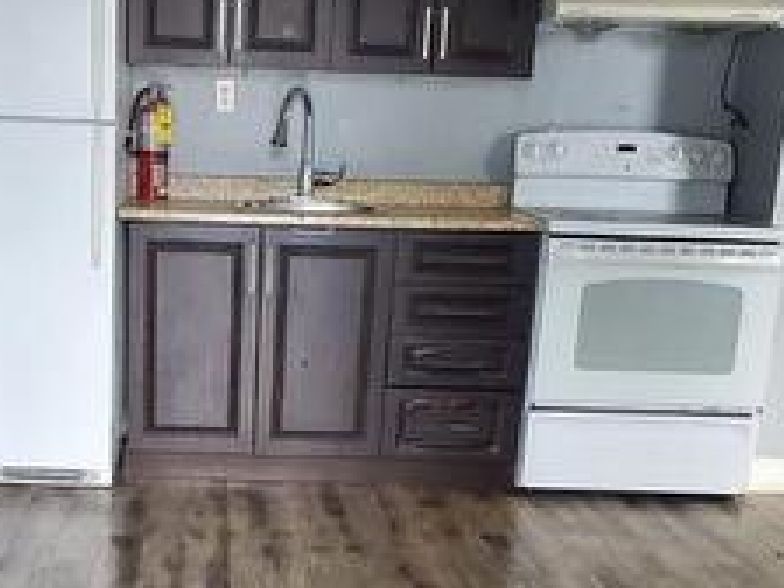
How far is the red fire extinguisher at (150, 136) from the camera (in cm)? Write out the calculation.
Opposite edges: (156, 83), (143, 204)
Physical span ~ 41.1 cm
Apparent span = sqrt((156 - 143)**2 + (204 - 83)**2) = 122 px
Focal length ~ 1340 px
Distance = focal length * physical span / apparent span = 1340 * 41.1 / 122 = 451.4 cm
